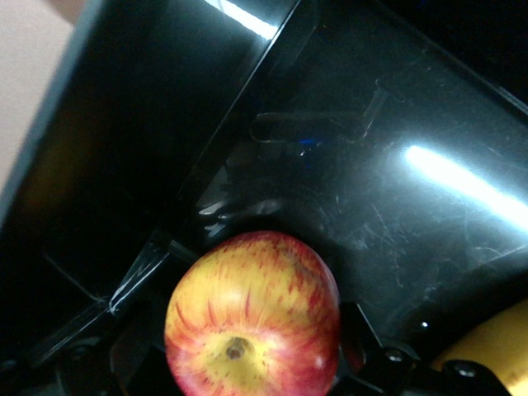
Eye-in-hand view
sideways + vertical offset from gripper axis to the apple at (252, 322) Right by 0.005 meters, up by 0.022 meters.
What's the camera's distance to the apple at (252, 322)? 0.117 meters.
